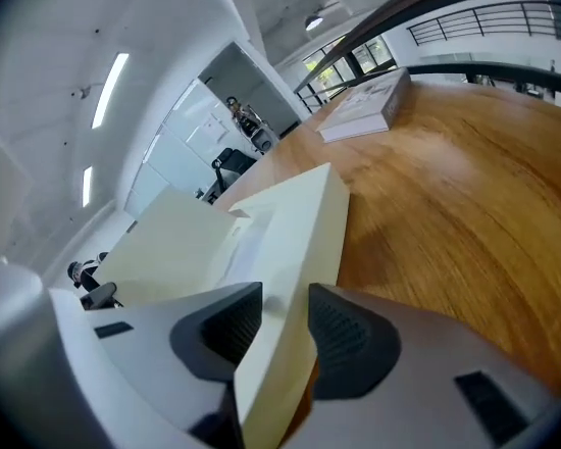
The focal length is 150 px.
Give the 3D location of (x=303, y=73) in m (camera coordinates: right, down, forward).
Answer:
(0.756, -5.148, 3.792)

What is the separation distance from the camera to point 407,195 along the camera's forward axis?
13.4cm

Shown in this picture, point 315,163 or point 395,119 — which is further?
point 315,163

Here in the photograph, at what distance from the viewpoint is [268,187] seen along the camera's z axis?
0.431 meters

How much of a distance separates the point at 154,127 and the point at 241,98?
3.067 m

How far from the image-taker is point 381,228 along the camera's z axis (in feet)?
0.463

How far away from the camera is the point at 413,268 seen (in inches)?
4.00

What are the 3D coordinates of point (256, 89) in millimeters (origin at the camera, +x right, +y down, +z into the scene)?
(-822, -4323, 3823)

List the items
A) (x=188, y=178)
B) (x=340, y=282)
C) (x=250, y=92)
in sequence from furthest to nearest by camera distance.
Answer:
(x=250, y=92) > (x=188, y=178) > (x=340, y=282)

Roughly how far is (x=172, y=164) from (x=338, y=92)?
5.753m

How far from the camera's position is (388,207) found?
14.6 centimetres

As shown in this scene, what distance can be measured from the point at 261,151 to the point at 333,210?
2656 millimetres

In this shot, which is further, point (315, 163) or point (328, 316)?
point (315, 163)

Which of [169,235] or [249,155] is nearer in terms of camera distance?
[169,235]

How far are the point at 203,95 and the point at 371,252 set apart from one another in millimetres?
3292

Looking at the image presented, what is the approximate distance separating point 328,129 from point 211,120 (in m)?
2.965

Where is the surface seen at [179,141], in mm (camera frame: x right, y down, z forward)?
(-2076, -1625, 2507)

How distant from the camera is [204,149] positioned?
2.667 meters

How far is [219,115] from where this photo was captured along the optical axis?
7.440 ft

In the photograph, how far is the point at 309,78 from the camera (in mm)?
1196

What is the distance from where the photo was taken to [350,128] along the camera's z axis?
0.833ft

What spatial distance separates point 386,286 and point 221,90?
5.920 metres

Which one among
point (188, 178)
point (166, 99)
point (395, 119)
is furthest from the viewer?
point (188, 178)
